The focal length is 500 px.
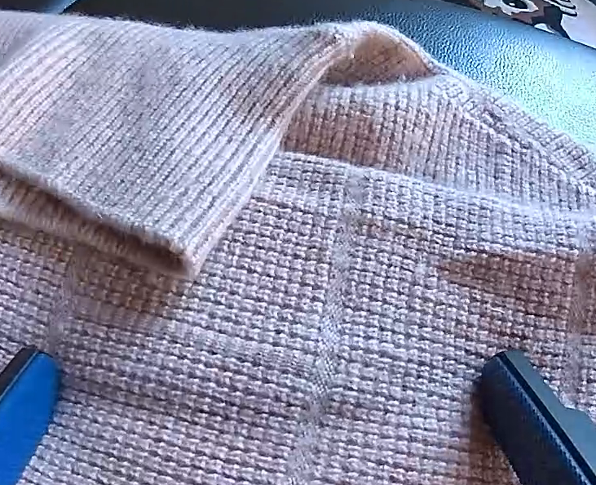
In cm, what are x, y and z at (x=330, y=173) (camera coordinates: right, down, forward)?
(1.1, -2.3, 17.0)

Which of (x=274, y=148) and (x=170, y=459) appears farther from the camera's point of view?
(x=274, y=148)

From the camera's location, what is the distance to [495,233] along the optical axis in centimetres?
15.3

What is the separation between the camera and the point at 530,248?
148 mm

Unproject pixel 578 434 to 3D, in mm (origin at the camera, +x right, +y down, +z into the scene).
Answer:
(57, 40, 85)

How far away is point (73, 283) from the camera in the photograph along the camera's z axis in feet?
0.473

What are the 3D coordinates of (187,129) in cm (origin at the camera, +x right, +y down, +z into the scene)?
(-3.8, -3.8, 16.5)

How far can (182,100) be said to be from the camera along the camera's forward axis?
17.1 cm

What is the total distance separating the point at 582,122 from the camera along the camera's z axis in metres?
0.210

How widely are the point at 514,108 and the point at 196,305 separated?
15.1 centimetres

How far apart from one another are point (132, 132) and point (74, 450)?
0.346ft

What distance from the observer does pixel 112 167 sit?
156mm

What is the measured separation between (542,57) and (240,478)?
0.828ft

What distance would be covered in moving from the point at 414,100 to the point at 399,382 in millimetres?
110

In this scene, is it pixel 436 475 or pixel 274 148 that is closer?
pixel 436 475

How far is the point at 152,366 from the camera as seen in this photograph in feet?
0.435

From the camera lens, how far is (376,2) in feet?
0.850

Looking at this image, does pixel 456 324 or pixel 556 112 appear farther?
pixel 556 112

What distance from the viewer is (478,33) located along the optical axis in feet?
0.818

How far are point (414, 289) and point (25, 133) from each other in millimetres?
147

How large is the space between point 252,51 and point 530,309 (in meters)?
0.134
